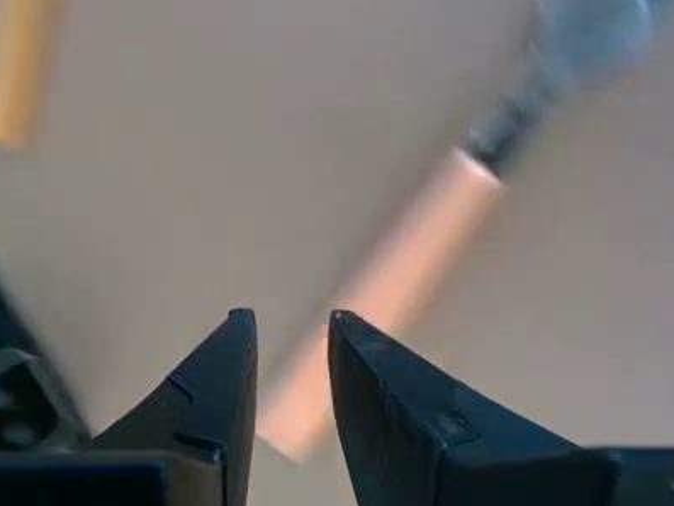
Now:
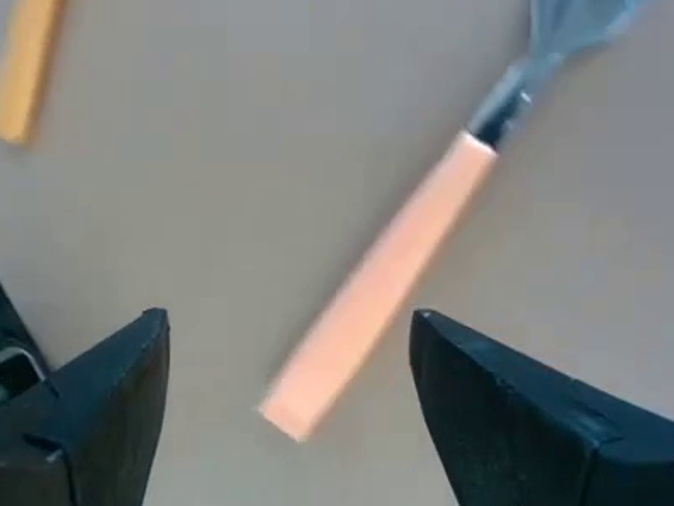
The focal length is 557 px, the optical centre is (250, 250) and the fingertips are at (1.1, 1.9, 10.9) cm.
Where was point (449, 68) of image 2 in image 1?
[446, 79]
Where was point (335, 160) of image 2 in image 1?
[329, 169]
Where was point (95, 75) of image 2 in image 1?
[83, 76]
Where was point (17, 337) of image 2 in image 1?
[20, 338]
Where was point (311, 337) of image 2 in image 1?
[304, 347]
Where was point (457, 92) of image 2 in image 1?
[461, 101]
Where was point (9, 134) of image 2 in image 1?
out of view
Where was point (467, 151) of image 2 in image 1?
[460, 170]
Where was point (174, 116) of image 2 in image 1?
[163, 121]
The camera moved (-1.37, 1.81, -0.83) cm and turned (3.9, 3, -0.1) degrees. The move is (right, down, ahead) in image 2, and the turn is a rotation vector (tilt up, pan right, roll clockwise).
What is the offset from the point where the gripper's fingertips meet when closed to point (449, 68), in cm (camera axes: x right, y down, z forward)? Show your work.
Match in image 1: (446, 79)
Lens distortion: small
Without the rotation = (446, 79) rotated by (-3.9, -3, 0.1) degrees = (411, 122)
Disparity in y = 122 − 68 = 54 px
Pixels from centre = 122 − 250 = -128 px
Depth = (focal length × move down − pixels from centre × move ahead) ÷ disparity = (557 × 1.81 − (-128) × (-0.83)) ÷ 54 = (1008.17 − 106.24) ÷ 54 = 901.93 ÷ 54 = 16.7 cm
Right of the camera = (x − centre x) × depth ÷ focal length = (449 − 250) × 16.7 ÷ 557 = 6.0 cm
Down from the camera = (y − centre y) × depth ÷ focal length = (68 − 250) × 16.7 ÷ 557 = -5.5 cm
Offset = (right, down, depth) − fingertips = (6.0, -5.5, 16.7) − (1.1, 1.9, 10.9) = (4.9, -7.4, 5.8) cm
Between the fingers? no
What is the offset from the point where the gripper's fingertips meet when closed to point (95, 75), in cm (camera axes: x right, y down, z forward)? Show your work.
Match in image 1: (83, 76)
Lens distortion: small
Without the rotation = (83, 76) rotated by (-3.9, -3, 0.1) degrees = (54, 114)
Disparity in x = 54 − 95 = -41 px
Pixels from centre = 54 − 250 = -196 px
Depth = (focal length × move right − pixels from centre × move ahead) ÷ disparity = (557 × (-1.37) − (-196) × (-0.83)) ÷ (-41) = (-763.09 − 162.68) ÷ (-41) = -925.77 ÷ (-41) = 22.6 cm
Right of the camera = (x − centre x) × depth ÷ focal length = (95 − 250) × 22.6 ÷ 557 = -6.3 cm
Down from the camera = (y − centre y) × depth ÷ focal length = (75 − 250) × 22.6 ÷ 557 = -7.1 cm
Offset = (right, down, depth) − fingertips = (-6.3, -7.1, 22.6) − (1.1, 1.9, 10.9) = (-7.4, -9.0, 11.7) cm
Between the fingers? no
